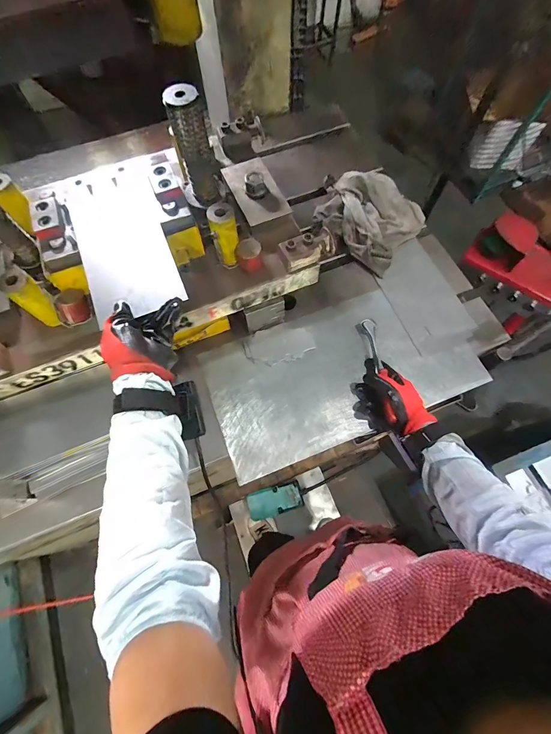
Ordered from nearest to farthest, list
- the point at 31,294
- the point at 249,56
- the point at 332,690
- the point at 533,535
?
1. the point at 332,690
2. the point at 533,535
3. the point at 31,294
4. the point at 249,56

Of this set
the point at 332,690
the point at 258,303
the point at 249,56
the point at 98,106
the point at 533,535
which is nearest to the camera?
the point at 332,690

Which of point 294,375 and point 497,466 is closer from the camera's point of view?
point 294,375

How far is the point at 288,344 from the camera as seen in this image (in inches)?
25.21

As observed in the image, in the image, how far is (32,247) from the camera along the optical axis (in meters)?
0.53

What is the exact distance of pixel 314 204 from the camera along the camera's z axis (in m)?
0.83

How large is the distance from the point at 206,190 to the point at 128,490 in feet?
1.56

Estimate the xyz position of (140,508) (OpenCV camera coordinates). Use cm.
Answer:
(-12.3, 12.8, 30.3)

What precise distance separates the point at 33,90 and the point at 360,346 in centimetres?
216.5

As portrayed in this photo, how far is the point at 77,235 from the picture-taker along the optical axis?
19.47 inches

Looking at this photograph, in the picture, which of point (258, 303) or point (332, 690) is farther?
point (258, 303)

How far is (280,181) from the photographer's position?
836 mm

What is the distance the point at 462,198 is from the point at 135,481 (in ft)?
9.24

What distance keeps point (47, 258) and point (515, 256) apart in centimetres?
114.9

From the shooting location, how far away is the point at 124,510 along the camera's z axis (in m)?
0.30

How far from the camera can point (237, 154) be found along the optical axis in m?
0.66

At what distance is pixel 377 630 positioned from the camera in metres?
0.22

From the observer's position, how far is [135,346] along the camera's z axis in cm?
38.5

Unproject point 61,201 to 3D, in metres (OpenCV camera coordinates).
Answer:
(-0.330, -0.255, 0.514)

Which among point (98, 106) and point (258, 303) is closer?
point (258, 303)

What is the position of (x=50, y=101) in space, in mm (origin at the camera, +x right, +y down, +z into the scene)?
(-1170, -1382, 1734)

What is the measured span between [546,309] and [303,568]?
1068 mm

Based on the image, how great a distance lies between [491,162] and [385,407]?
2.10 m
